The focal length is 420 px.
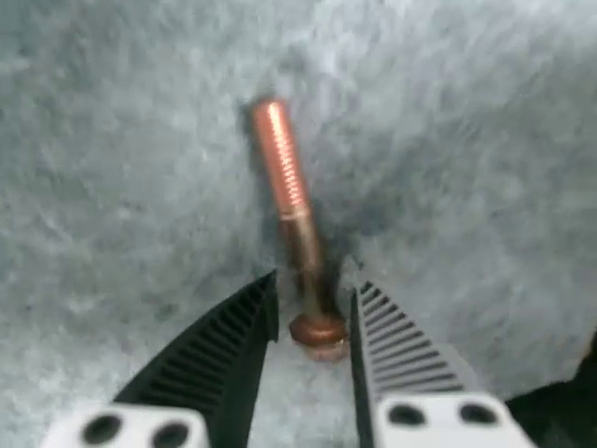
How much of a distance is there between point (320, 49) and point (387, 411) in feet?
0.265

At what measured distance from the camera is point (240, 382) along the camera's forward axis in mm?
95

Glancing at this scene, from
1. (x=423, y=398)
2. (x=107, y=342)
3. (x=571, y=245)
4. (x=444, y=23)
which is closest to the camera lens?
(x=423, y=398)

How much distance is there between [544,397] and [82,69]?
0.571ft

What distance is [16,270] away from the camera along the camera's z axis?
0.445ft

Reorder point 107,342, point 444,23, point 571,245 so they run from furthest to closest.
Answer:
point 107,342 → point 571,245 → point 444,23

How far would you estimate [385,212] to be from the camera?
11.8cm

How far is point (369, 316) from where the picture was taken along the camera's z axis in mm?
105

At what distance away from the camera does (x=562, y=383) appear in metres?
0.140

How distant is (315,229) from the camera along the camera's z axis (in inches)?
4.65

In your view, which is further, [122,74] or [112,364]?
[112,364]

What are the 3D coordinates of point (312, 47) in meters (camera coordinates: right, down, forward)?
(0.003, -0.043, 0.102)

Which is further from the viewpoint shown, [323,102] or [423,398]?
[323,102]

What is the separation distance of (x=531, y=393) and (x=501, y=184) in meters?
0.078

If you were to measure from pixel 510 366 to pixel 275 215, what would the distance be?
0.302ft

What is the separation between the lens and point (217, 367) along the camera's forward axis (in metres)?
0.093

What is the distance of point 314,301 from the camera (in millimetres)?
119

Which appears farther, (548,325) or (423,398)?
(548,325)

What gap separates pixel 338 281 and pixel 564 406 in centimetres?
9.4

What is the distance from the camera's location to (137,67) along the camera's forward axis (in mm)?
108

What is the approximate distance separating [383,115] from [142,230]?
0.078 metres

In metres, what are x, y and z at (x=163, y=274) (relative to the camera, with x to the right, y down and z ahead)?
(-0.043, 0.016, 0.133)

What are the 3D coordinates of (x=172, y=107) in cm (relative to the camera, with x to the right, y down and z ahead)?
(-3.4, -3.1, 11.1)
